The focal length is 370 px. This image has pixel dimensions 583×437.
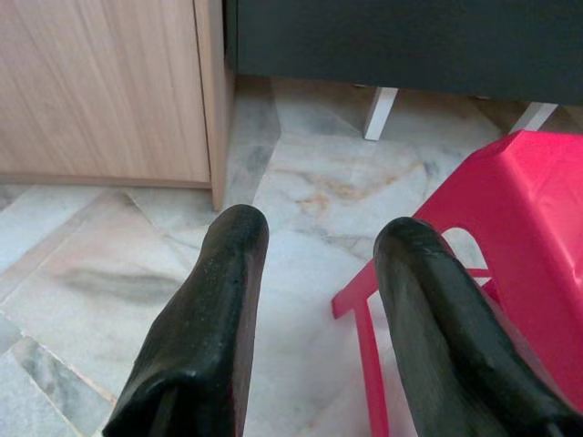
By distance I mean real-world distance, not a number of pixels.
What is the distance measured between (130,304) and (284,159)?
1.559 ft

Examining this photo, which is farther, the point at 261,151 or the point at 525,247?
the point at 261,151

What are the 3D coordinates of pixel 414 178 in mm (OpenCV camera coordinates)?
(304, -92, 927)

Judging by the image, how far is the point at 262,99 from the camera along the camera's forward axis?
1039mm

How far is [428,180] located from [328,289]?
16.50 inches

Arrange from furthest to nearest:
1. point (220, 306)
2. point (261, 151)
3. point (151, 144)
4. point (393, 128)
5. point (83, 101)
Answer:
point (393, 128), point (261, 151), point (151, 144), point (83, 101), point (220, 306)

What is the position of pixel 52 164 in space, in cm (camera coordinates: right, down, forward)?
(-43.6, -9.2, 66.2)

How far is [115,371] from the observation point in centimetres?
58.3

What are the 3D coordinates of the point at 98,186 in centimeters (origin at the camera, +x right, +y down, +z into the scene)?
(-41.9, -6.3, 78.9)

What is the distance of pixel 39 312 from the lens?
0.623m

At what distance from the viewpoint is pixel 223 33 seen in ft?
2.131

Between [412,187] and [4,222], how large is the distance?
883 mm

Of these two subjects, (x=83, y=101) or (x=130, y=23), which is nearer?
(x=130, y=23)

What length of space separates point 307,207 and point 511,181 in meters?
0.553

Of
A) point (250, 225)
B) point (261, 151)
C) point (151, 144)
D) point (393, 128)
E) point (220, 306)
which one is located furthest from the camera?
point (393, 128)

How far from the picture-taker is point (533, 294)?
256mm

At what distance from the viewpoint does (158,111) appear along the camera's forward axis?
57.6 cm

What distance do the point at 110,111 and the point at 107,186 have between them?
26.7 centimetres

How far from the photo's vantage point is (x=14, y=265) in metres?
0.666

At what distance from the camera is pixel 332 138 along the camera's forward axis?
3.211 ft

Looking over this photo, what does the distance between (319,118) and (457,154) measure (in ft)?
1.286

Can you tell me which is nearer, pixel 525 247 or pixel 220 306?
pixel 220 306

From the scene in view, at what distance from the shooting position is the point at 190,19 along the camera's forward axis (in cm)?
46.2
